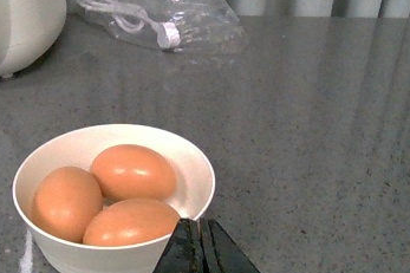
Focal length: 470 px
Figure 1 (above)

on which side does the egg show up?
left
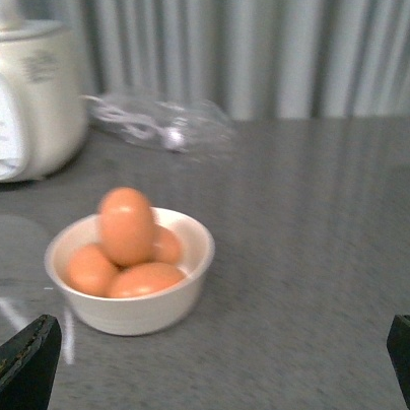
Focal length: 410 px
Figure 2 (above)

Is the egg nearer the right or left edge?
left
